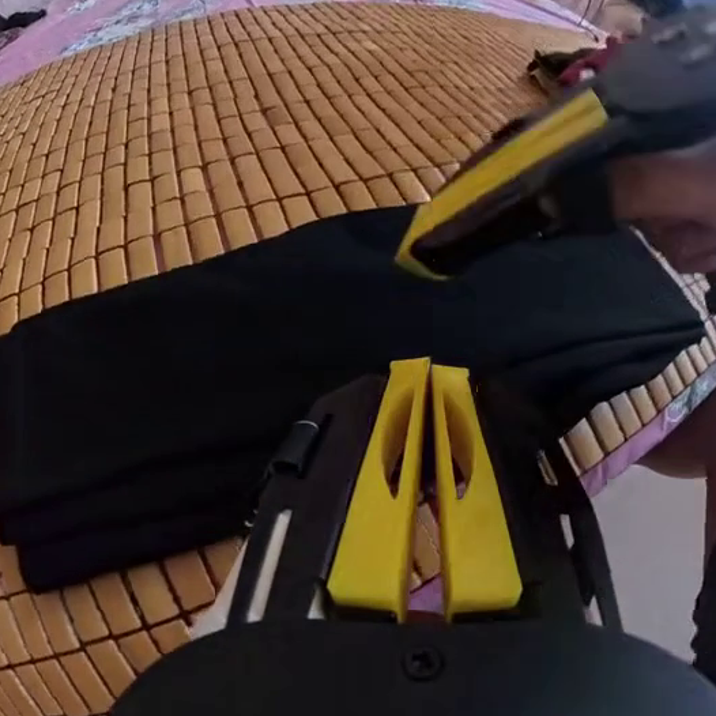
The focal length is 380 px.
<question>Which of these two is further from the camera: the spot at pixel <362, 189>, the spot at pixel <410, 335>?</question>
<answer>spot at pixel <362, 189></answer>
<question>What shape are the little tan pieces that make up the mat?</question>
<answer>Small rectangles</answer>
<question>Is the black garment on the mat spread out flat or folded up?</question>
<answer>Folded up</answer>
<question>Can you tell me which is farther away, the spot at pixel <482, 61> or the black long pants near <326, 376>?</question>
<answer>spot at pixel <482, 61></answer>
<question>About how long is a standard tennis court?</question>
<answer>About 24 metres (78 feet)</answer>
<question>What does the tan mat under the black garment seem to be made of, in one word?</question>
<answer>Bamboo</answer>
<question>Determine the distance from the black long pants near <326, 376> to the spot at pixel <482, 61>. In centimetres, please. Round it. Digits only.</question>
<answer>57</answer>
